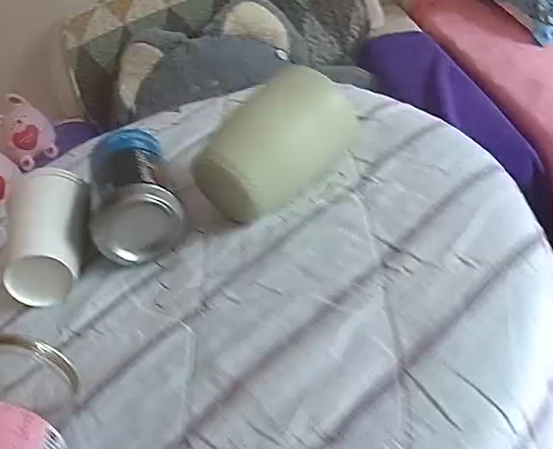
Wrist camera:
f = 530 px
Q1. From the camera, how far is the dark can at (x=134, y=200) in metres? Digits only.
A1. 0.335

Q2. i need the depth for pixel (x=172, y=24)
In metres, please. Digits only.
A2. 1.092

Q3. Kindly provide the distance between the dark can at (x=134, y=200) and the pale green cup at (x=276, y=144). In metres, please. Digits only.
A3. 0.098

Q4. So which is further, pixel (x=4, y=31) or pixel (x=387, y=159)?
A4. pixel (x=4, y=31)

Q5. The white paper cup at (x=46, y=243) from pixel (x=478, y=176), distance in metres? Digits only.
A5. 0.295

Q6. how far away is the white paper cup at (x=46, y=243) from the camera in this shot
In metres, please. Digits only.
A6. 0.341

